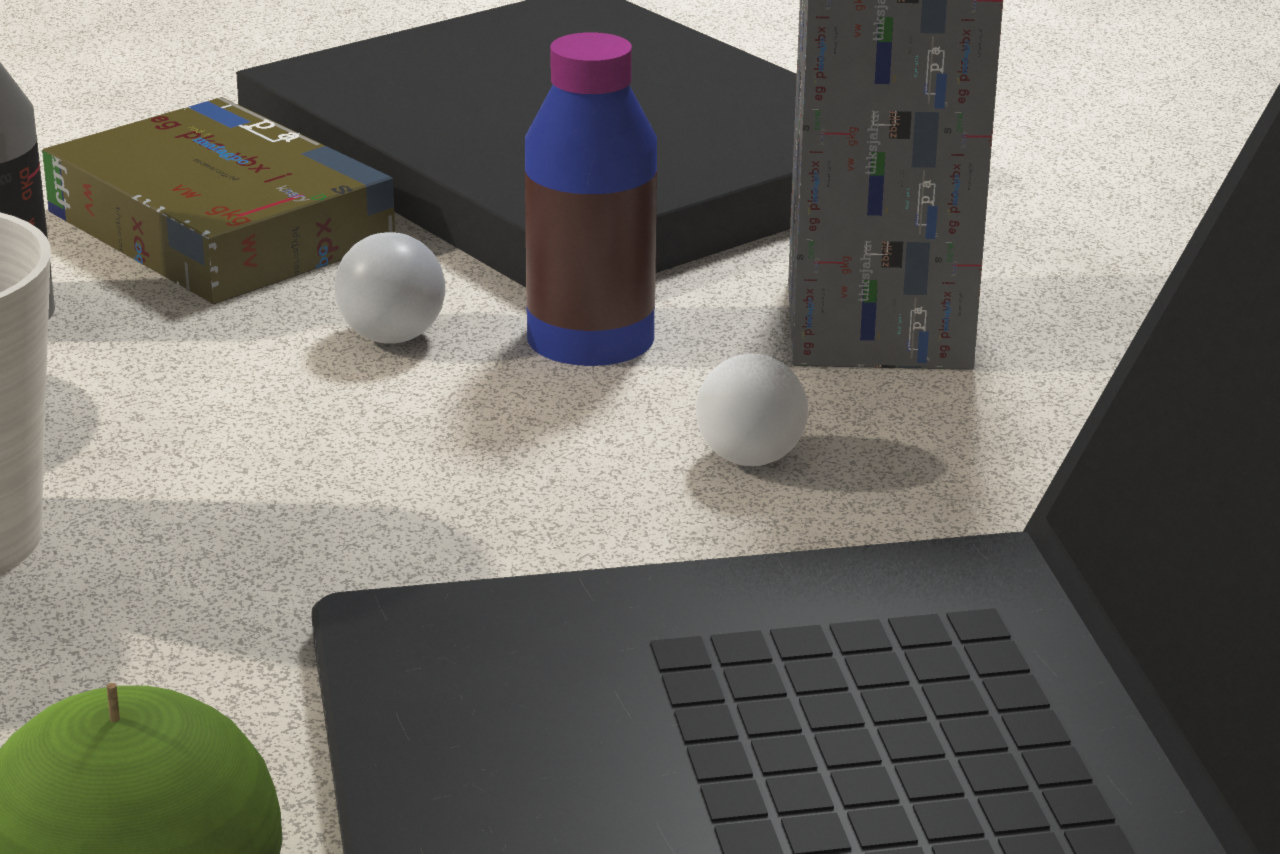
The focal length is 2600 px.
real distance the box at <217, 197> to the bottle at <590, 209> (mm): 181
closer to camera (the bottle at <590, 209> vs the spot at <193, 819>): spot at <193, 819>
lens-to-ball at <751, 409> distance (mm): 903
